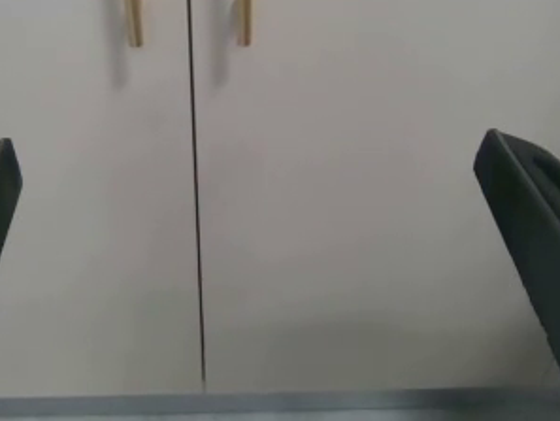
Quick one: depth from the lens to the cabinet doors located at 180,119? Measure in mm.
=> Roughly 489mm from the viewpoint.
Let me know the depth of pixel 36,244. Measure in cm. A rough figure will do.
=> Pixel 36,244 sits about 55cm away.
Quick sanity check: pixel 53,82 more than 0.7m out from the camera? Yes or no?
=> No.
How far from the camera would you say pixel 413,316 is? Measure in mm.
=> 661mm, roughly.
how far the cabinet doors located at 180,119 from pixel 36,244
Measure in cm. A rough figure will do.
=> 19cm or so.
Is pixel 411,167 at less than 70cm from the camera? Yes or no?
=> Yes.
